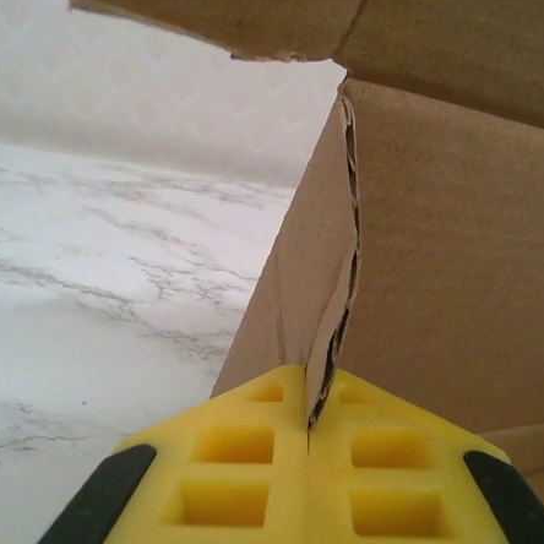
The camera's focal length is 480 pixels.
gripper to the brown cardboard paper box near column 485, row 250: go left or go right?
right

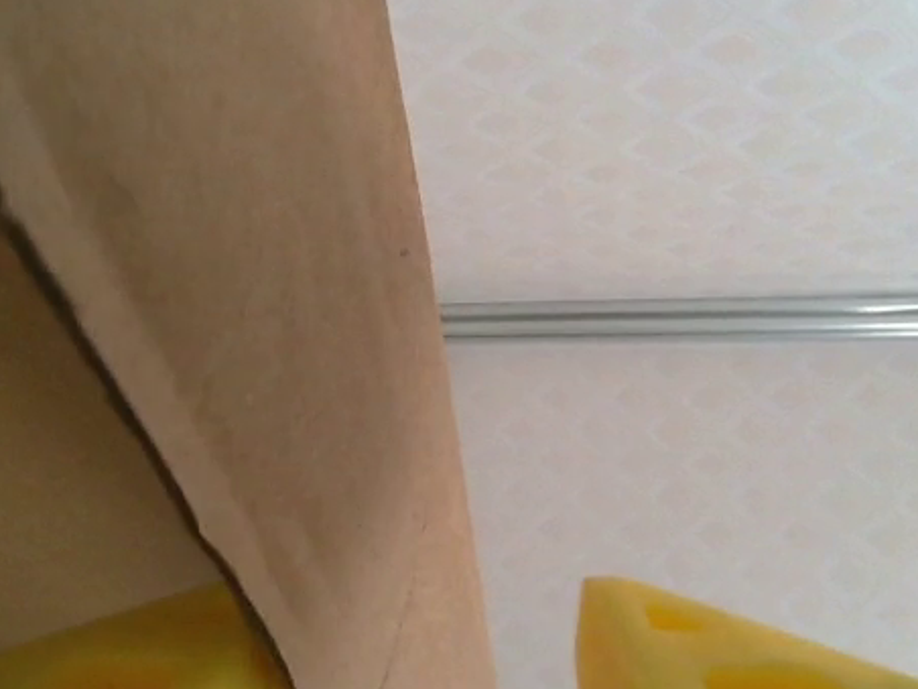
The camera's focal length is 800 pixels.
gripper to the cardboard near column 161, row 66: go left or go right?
left

